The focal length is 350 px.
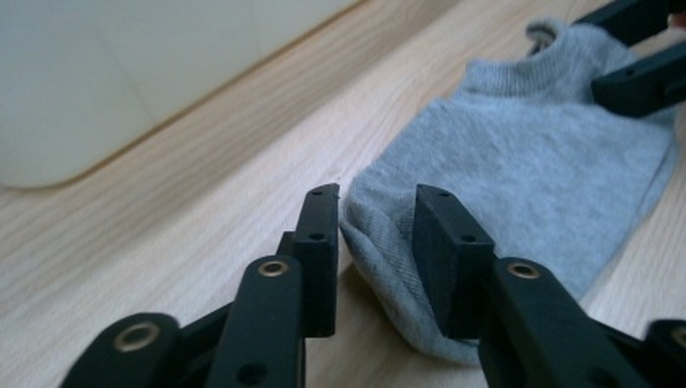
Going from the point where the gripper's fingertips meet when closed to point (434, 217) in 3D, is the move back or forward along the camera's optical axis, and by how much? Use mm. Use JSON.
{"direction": "back", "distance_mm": 31}

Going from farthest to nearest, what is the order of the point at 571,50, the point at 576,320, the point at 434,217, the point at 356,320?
the point at 571,50
the point at 356,320
the point at 434,217
the point at 576,320

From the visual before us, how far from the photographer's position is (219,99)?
0.532 ft

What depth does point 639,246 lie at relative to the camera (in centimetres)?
11.8

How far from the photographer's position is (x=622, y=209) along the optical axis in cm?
10.8

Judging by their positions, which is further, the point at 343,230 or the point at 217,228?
the point at 217,228

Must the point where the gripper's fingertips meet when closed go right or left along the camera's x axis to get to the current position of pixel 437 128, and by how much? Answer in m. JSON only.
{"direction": "right", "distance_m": 0.022}

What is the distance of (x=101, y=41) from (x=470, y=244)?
4.91 inches

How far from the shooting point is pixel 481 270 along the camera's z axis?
0.072 m

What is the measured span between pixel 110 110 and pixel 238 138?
0.046 meters

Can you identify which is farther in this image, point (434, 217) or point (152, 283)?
point (152, 283)

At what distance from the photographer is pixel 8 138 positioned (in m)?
0.110

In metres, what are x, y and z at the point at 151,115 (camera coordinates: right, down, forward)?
(-0.078, -0.032, 0.141)

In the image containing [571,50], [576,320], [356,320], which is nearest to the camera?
[576,320]

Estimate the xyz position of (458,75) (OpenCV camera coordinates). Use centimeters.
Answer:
(5.7, -5.9, 17.4)

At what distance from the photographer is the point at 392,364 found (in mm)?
103

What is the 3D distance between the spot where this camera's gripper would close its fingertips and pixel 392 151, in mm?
23

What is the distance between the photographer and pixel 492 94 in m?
0.142

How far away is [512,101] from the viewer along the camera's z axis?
0.455 ft

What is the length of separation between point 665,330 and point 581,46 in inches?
4.95

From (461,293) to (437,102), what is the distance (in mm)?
74

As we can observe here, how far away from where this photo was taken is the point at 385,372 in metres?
0.102

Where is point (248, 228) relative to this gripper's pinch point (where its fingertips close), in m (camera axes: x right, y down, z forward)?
(-0.044, 0.005, 0.013)

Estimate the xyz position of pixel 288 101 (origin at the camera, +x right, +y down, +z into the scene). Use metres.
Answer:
(-0.025, -0.043, 0.162)

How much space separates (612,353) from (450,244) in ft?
0.102

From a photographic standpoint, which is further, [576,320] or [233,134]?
[233,134]

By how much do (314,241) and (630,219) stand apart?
10.2 cm
